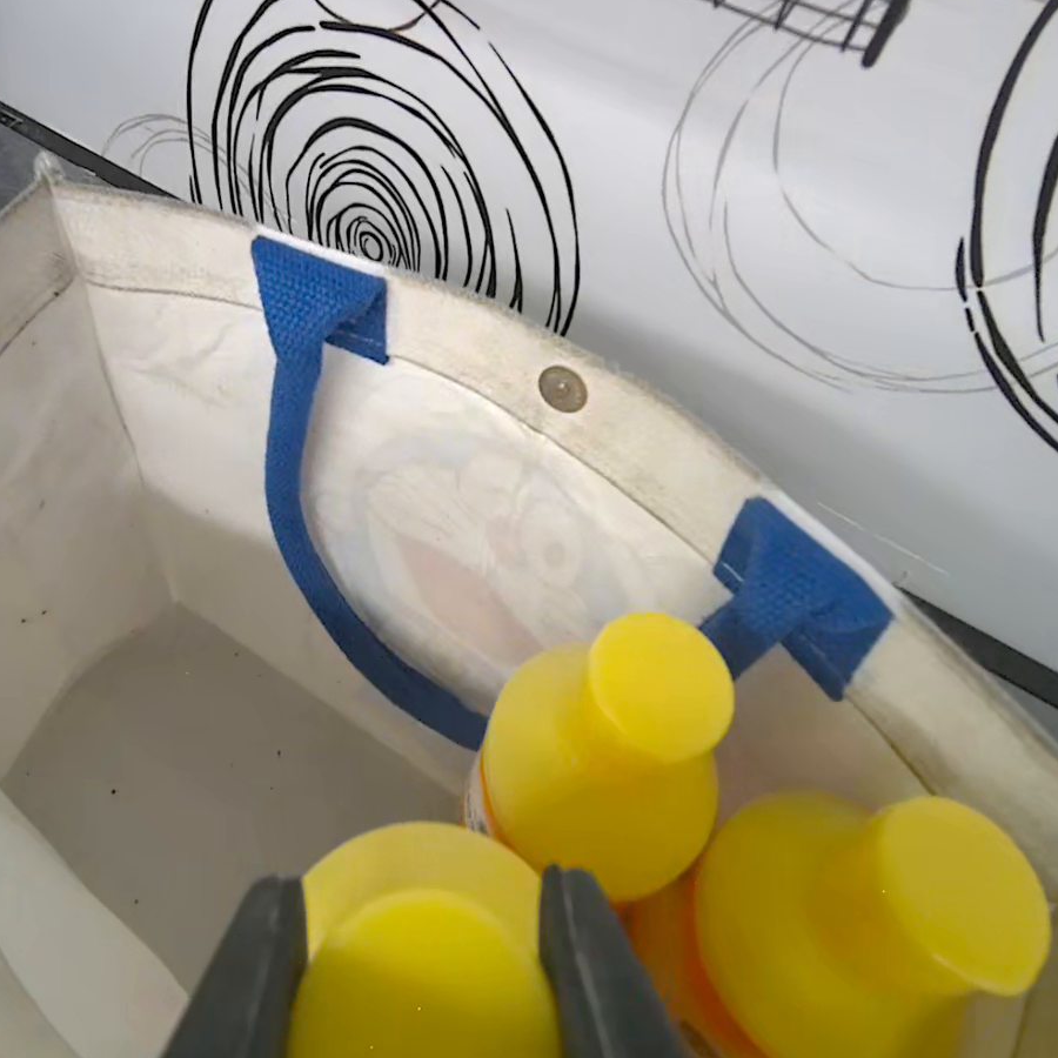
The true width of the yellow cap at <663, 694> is 0.03 metres.
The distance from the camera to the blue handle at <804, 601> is 0.17 metres.
